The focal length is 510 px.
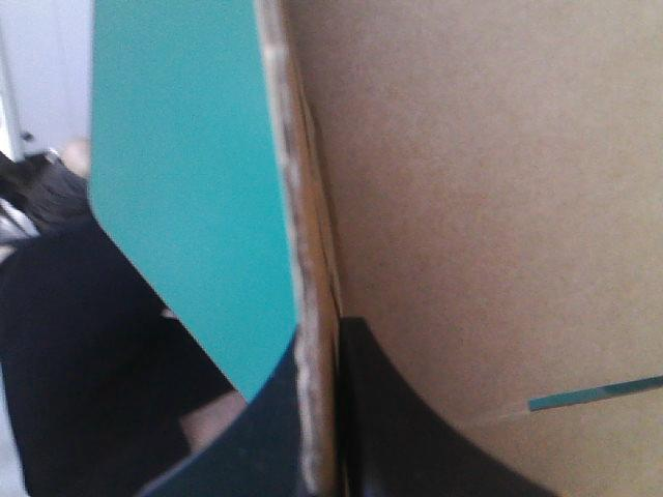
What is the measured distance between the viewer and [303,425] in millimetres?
75

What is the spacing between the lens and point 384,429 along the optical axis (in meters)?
0.073

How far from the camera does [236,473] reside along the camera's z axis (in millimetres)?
63

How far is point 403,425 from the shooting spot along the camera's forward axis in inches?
2.93

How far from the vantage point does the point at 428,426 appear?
7.5cm

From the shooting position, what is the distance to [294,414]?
0.256 ft

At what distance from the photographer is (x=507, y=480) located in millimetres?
59

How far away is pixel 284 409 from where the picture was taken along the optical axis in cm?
8.0

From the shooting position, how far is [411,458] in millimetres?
65
